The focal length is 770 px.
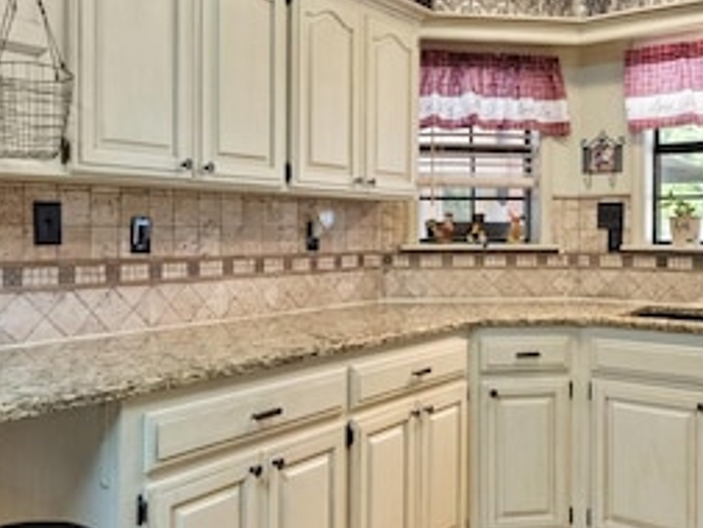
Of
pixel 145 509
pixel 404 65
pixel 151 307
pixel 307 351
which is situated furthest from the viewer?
pixel 404 65

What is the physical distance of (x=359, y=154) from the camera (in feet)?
9.58

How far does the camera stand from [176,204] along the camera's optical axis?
2.60 meters

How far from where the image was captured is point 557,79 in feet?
11.5

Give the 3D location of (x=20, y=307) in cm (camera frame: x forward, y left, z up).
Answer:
(220, 92, -12)

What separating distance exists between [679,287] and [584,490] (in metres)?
1.00

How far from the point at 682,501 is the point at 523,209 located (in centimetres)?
149

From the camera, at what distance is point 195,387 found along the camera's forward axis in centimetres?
188

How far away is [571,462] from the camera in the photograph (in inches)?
116

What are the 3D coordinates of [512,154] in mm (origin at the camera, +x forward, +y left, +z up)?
(3614, -780, 530)

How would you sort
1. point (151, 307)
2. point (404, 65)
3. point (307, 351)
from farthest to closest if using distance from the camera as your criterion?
point (404, 65) > point (151, 307) > point (307, 351)

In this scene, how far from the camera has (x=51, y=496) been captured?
186 cm

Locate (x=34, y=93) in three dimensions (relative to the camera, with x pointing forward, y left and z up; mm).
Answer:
(1920, 777, 426)

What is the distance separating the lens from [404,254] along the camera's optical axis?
11.5 feet

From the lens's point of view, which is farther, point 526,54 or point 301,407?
point 526,54

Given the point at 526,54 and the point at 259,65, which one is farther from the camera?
the point at 526,54

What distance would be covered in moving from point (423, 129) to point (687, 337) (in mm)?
1477

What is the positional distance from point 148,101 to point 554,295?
2.13 meters

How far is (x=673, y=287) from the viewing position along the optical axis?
10.9 feet

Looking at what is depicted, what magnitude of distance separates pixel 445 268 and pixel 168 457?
1.96 m

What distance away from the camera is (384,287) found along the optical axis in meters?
3.50

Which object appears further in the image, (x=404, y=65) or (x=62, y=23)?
(x=404, y=65)

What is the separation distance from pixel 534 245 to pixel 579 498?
3.74ft
